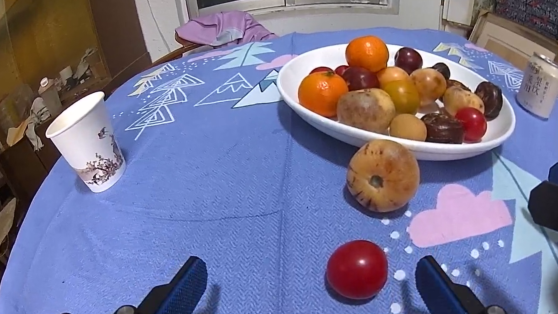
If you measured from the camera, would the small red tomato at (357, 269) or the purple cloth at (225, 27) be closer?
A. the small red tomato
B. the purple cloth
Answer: A
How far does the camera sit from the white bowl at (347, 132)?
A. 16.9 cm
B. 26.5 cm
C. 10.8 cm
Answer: A
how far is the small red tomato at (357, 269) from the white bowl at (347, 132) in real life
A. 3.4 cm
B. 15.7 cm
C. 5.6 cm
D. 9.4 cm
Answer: D
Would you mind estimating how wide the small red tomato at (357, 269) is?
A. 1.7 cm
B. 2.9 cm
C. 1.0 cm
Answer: B
